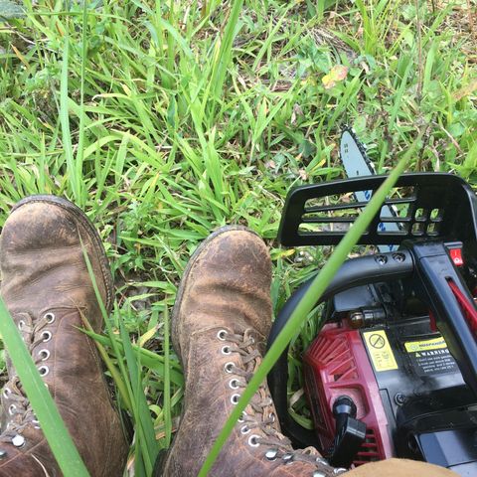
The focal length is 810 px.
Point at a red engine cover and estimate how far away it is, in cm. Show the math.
Location: (345, 379)
Endpoints: (323, 327), (373, 460)
Span in the image = sqrt((373 - 323)^2 + (460 - 327)^2) = 142 px
True span: about 14.4 cm
Depth = focal length * true span / span in the image = 810 * 14.4 / 142 = 82.1 cm
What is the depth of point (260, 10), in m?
1.212
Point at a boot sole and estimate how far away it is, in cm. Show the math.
Location: (187, 275)
Endpoints: (174, 350), (224, 226)
Span in the image = sqrt((224 - 174)^2 + (350 - 226)^2) = 134 px
True span: about 15.6 cm
Depth = focal length * true span / span in the image = 810 * 15.6 / 134 = 94.3 cm
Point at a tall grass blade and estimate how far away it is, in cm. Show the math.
Location: (66, 124)
Endpoints: (66, 35), (76, 200)
Span in the image = sqrt((76 - 66)^2 + (200 - 35)^2) = 165 px
True span: about 20.7 cm
Depth = focal length * true span / span in the image = 810 * 20.7 / 165 = 101.6 cm
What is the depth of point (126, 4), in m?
1.185
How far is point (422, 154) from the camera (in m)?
1.065
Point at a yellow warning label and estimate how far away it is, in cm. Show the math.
Location: (425, 345)
Endpoints: (405, 347), (446, 343)
Span in the image = sqrt((446 - 405)^2 + (347 - 343)^2) = 41 px
True span: about 4.1 cm
Depth = focal length * true span / span in the image = 810 * 4.1 / 41 = 81.0 cm
